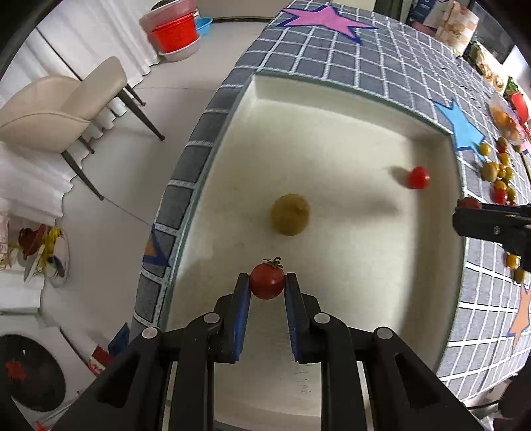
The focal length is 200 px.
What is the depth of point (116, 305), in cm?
69.0
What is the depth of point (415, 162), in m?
0.16
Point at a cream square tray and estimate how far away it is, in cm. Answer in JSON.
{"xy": [332, 138], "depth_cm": 16.4}
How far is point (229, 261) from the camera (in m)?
0.14
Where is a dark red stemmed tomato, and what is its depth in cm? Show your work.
Pixel: (267, 280)
Edges: (263, 259), (270, 299)
Span in pixels = √((270 − 263)² + (299 − 259)²) = 41 px
True span ≈ 2.4 cm
Distance = focal length × true span ÷ span in pixels = 200 × 2.4 ÷ 41 = 11.7 cm
